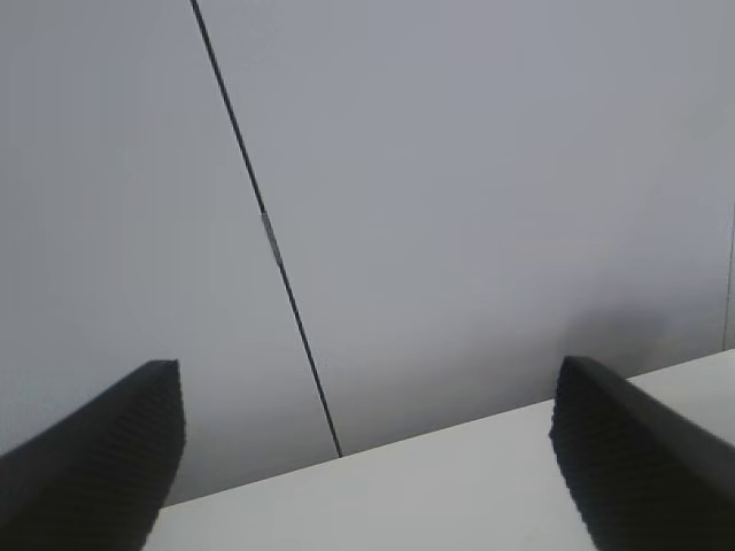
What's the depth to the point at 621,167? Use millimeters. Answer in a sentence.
From where the picture was taken, the point at 621,167 is about 483 millimeters away.
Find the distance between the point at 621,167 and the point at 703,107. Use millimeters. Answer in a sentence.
The direct distance between the point at 621,167 and the point at 703,107 works out to 80 millimeters.
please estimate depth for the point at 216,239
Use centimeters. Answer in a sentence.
Relative to the camera, the point at 216,239 sits at a depth of 43.0 centimeters.
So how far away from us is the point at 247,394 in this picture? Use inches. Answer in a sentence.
The distance between the lens and the point at 247,394 is 20.0 inches.
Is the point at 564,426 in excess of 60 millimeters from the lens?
Yes
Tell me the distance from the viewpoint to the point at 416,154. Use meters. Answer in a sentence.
The camera sees the point at 416,154 at a depth of 0.437 meters.
